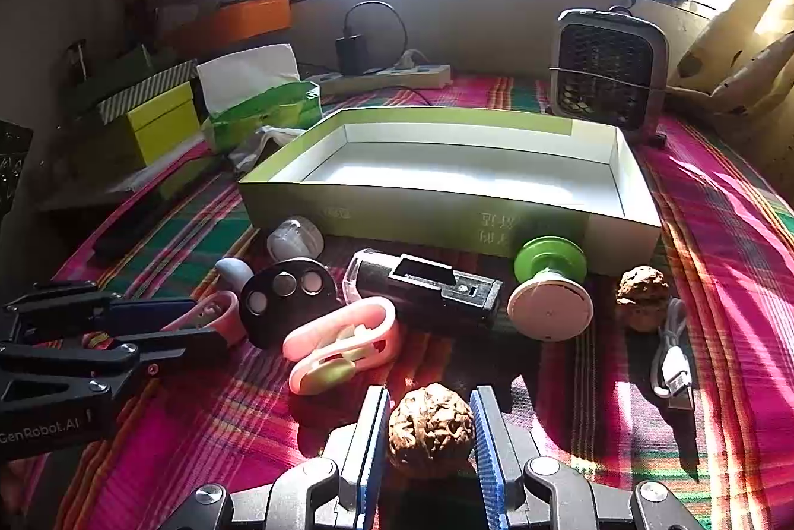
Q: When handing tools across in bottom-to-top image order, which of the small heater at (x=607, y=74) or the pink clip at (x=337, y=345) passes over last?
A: the small heater
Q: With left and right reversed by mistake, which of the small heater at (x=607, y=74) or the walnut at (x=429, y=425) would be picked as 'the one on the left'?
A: the small heater
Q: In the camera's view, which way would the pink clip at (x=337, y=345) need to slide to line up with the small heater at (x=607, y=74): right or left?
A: right
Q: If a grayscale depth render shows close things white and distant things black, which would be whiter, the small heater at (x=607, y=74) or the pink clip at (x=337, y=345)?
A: the pink clip
